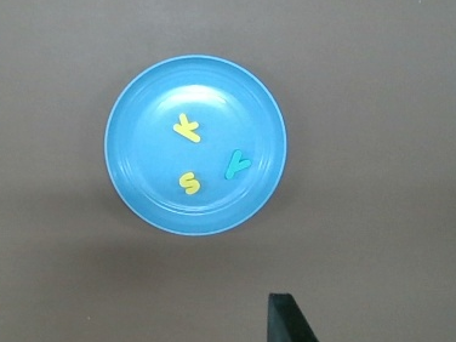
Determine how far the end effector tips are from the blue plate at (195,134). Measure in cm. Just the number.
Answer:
37.1
